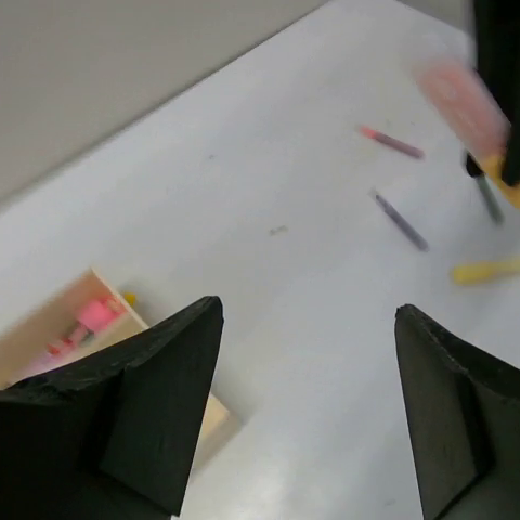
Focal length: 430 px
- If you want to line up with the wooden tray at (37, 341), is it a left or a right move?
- left
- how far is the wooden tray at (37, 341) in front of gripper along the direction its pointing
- 13.3 cm
